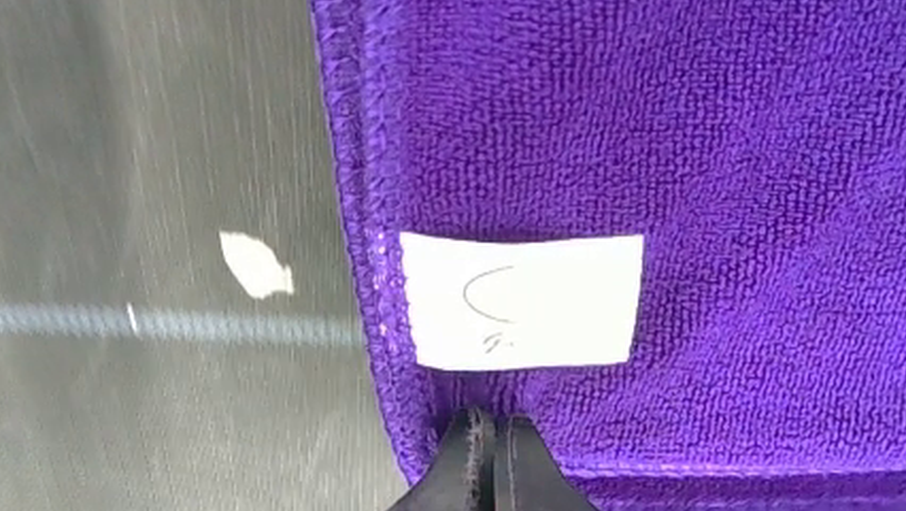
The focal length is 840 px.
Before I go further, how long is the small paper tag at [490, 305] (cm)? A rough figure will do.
around 4 cm

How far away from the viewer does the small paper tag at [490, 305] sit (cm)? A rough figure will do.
around 13 cm

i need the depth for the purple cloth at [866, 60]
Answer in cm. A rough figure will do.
around 11 cm

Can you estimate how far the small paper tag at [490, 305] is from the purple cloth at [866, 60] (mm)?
around 65 mm

